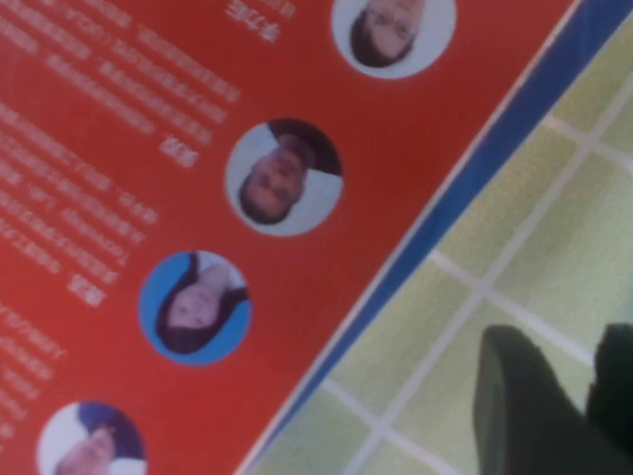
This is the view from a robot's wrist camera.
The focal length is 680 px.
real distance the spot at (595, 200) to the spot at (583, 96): 2.6 cm
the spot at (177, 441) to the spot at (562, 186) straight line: 11.1 cm
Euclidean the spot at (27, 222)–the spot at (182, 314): 4.1 cm
